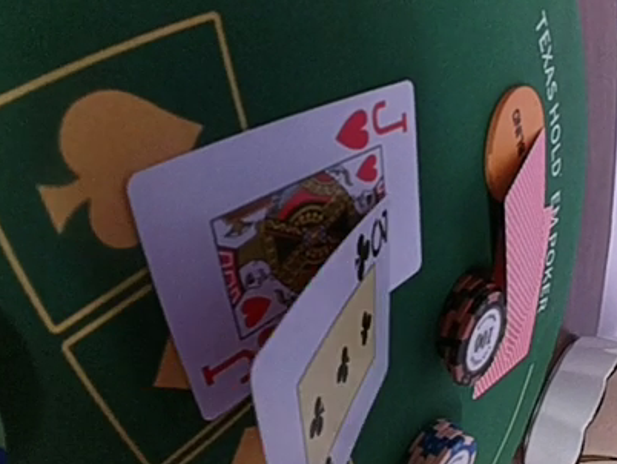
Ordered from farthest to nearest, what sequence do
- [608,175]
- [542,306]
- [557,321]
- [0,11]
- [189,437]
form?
[608,175]
[557,321]
[542,306]
[189,437]
[0,11]

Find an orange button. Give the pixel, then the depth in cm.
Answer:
(511, 132), 18.9 cm

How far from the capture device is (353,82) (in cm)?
12.8

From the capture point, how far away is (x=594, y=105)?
0.899 feet

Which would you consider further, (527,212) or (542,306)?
(542,306)

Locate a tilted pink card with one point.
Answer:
(527, 263)

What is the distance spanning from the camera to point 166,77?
9.4cm

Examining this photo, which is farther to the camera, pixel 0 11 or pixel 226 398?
pixel 226 398

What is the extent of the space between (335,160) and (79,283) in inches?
2.70

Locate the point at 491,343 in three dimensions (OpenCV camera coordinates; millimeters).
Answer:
(73, 45, 198)

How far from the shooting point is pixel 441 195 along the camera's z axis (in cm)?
16.8

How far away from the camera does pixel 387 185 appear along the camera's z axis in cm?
14.7

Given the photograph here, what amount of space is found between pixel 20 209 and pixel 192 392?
0.190 ft

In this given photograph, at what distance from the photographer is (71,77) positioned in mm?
81

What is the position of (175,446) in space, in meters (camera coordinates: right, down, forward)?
(-0.033, 0.050, 0.115)

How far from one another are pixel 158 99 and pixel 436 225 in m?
0.107

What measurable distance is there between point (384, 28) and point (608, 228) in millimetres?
320

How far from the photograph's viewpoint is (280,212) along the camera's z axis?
0.121 metres

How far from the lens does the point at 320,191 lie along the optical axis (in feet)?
0.421
